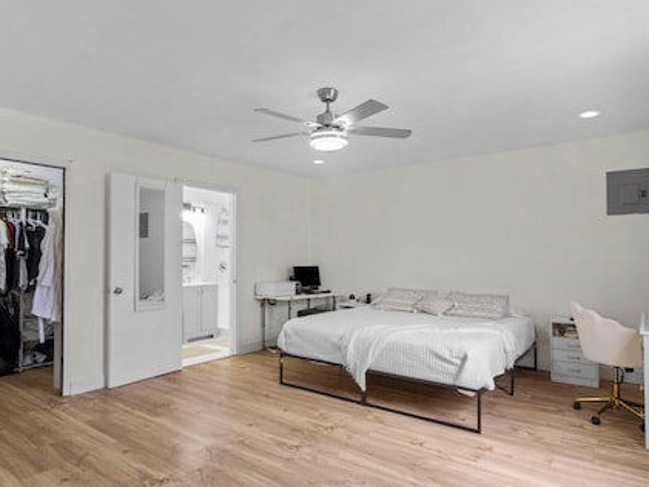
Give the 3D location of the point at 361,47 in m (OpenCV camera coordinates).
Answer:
(0.23, -1.20, 2.56)

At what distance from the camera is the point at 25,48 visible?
8.52 ft

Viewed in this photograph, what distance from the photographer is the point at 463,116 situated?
388 cm

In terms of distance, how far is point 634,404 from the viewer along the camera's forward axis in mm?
3643

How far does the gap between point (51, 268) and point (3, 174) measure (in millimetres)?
1400

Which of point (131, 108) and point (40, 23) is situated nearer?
point (40, 23)

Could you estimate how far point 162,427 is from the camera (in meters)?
3.31

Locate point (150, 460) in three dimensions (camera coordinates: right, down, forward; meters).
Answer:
(-1.16, 1.45, 2.78)

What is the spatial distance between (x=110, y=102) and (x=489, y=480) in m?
3.96

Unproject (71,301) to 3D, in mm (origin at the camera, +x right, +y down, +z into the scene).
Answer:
(-2467, 565, 4082)

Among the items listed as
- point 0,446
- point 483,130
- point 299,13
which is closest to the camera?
point 299,13

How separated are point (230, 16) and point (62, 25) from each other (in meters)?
0.96

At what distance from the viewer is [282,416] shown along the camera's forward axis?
351 centimetres

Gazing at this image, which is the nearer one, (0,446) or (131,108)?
(0,446)

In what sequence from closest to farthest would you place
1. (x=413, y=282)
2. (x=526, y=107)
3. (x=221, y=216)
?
1. (x=526, y=107)
2. (x=413, y=282)
3. (x=221, y=216)

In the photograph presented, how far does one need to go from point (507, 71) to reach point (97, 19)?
2588mm

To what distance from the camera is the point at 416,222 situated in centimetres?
589

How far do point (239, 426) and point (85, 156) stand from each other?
3.05 meters

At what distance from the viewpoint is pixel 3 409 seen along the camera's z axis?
3680mm

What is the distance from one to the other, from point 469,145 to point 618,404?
298 centimetres

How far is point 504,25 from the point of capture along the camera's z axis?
2.33m

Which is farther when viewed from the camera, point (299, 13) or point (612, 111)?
point (612, 111)

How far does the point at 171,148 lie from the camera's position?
5.00m
